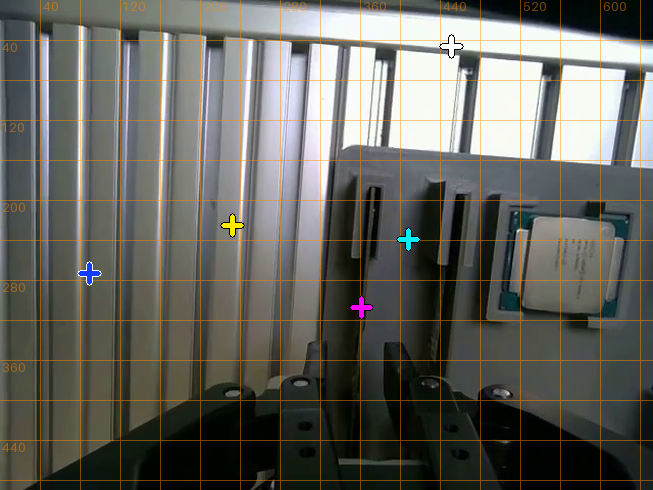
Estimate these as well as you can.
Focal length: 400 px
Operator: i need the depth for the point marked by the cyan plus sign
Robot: Roughly 0.19 m
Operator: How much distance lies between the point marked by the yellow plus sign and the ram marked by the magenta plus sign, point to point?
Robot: Roughly 0.08 m
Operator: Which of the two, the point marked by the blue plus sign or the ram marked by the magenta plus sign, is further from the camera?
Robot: The point marked by the blue plus sign
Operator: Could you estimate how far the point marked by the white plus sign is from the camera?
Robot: Roughly 0.19 m
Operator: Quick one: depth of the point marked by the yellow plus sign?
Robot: Roughly 0.20 m
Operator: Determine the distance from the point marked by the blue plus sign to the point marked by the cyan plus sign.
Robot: Roughly 0.16 m
